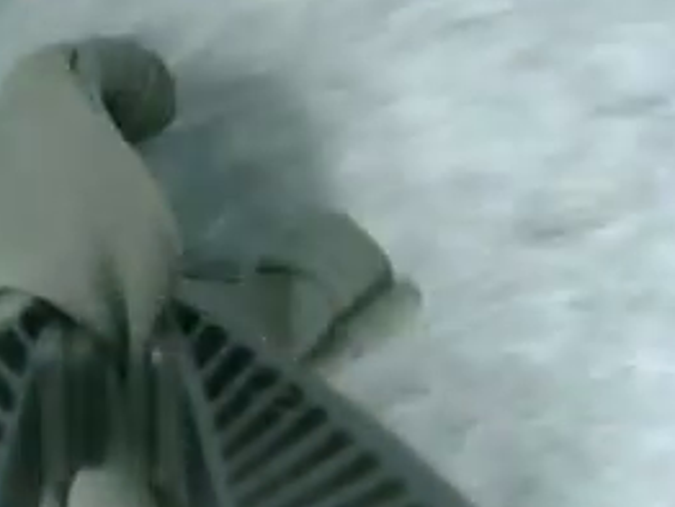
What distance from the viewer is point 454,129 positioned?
0.242 m

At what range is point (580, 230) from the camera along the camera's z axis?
246mm

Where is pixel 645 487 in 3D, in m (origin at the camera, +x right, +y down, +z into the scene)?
(0.062, 0.047, 0.257)

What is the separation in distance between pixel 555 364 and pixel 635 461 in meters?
0.026

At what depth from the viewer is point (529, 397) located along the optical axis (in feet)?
0.834

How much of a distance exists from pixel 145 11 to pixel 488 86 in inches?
2.85

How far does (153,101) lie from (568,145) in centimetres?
8.4

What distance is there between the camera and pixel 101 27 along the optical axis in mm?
240

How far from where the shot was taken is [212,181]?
0.247 m

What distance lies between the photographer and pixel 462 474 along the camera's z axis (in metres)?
0.259

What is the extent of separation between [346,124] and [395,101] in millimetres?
11

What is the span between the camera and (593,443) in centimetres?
25.6

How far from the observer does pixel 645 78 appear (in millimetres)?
238

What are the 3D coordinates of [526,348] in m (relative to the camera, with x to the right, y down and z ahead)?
(0.039, 0.019, 0.252)

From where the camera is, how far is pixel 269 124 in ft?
0.799

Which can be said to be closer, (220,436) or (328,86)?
(220,436)

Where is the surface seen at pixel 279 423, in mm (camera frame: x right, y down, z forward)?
(-5, 15, 109)

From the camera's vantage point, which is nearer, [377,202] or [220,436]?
[220,436]

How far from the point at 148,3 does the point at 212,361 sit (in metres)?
0.136

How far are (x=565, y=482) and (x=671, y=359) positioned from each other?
34 mm
